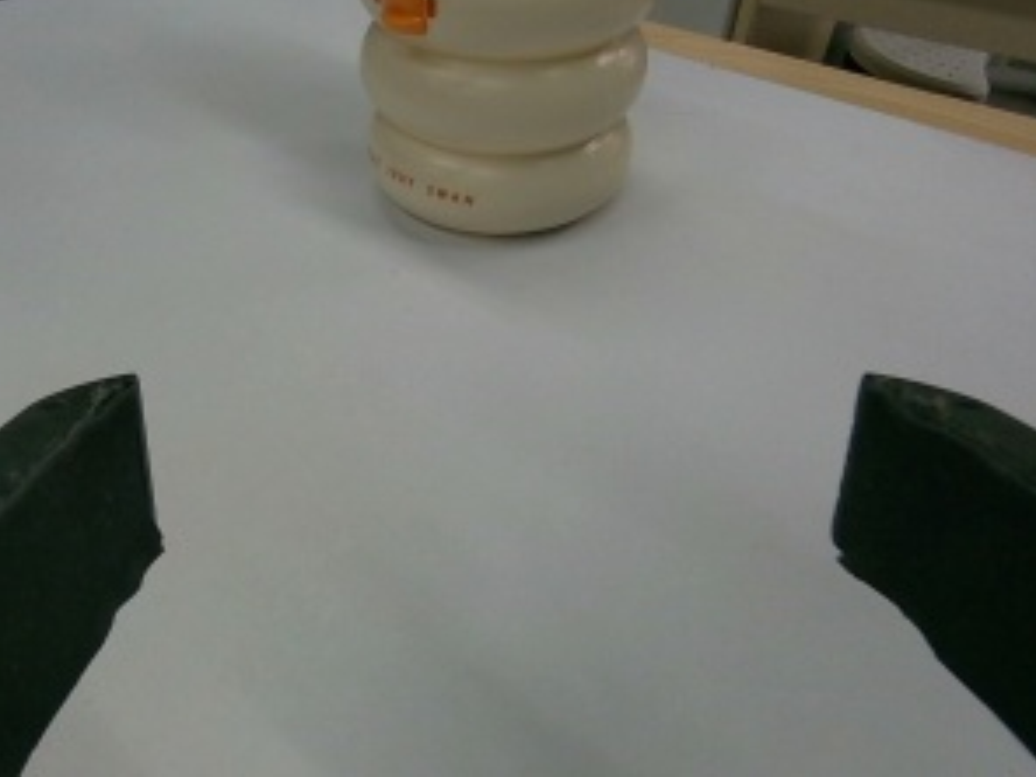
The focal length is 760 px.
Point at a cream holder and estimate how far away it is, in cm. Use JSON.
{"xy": [502, 54], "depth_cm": 23.6}
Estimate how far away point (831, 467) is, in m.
0.201
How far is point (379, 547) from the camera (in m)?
0.185
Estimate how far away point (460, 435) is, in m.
0.211
